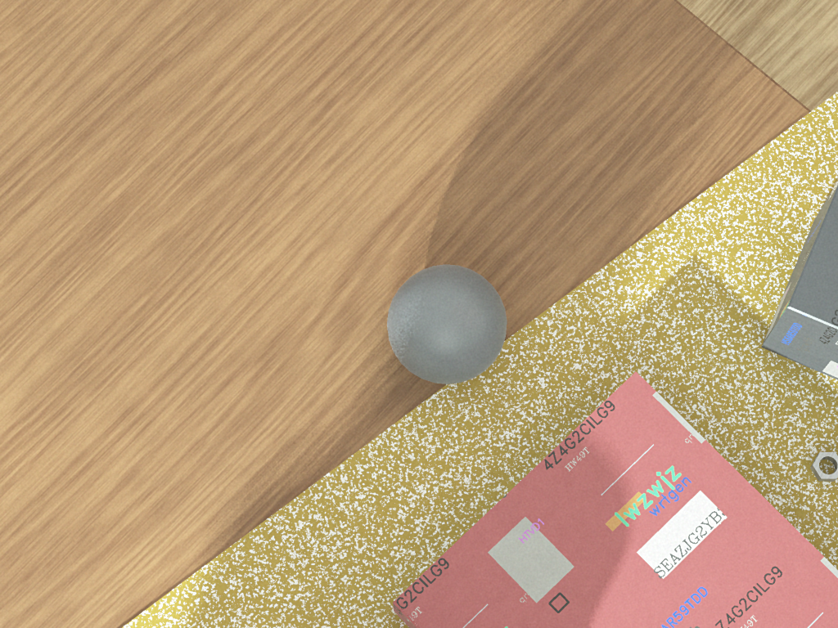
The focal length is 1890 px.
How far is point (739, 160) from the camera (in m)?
0.950
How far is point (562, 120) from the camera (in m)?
0.957
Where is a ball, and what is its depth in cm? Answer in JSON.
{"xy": [447, 324], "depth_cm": 86.7}
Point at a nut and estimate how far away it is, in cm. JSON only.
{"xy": [817, 470], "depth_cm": 89.7}
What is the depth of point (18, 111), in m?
0.958
